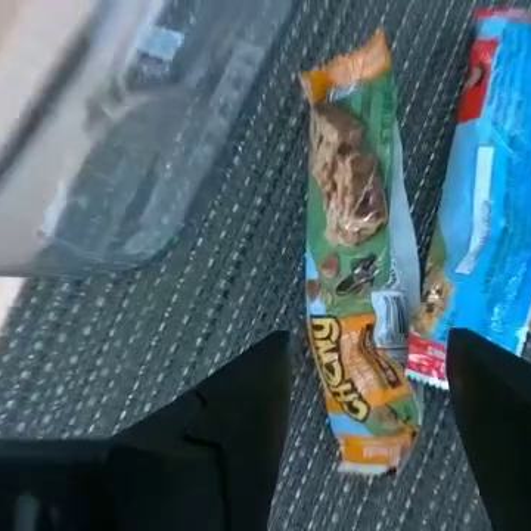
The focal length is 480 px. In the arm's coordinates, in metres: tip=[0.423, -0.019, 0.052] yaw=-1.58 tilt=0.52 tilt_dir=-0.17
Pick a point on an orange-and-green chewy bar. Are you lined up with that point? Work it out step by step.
Orange-and-green chewy bar: pixel (356, 332)
Going straight down, the gripper lands at: (352, 352)
Error right in the picture ≈ 0.001 m
Error up in the picture ≈ 0.006 m
Picture right, in the arm's axes = (cos(yaw), sin(yaw)) = (cos(-1.58), sin(-1.58)) = (-0.009, -1.000)
Picture up, in the arm's axes = (-sin(yaw), cos(yaw)) = (1.000, -0.009)
Move = error right × picture right + error up × picture up = 0.001 × (-0.009, -1.000) + 0.006 × (1.000, -0.009) = (0.006, -0.001) m
Target = tip + move = (0.423, -0.019) + (0.006, -0.001) = (0.429, -0.020) m
Length of the move = √(0.006² + (-0.001)²) = 0.006 m
Lined up (within 0.02 m)? 0.006 < 0.02, so yes
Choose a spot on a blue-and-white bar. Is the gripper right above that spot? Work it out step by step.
Blue-and-white bar: pixel (503, 193)
Going straight down, the gripper lands at: (352, 352)
Error right in the picture ≈ 0.050 m
Error up in the picture ≈ 0.049 m
Picture right, in the arm's axes = (cos(yaw), sin(yaw)) = (cos(-1.58), sin(-1.58)) = (-0.009, -1.000)
Picture up, in the arm's axes = (-sin(yaw), cos(yaw)) = (1.000, -0.009)
Move = error right × picture right + error up × picture up = 0.050 × (-0.009, -1.000) + 0.049 × (1.000, -0.009) = (0.049, -0.050) m
Target = tip + move = (0.423, -0.019) + (0.049, -0.050) = (0.472, -0.069) m
Length of the move = √(0.049² + (-0.050)²) = 0.070 m
Lined up (within 0.02 m)? 0.070 ≥ 0.02, so no
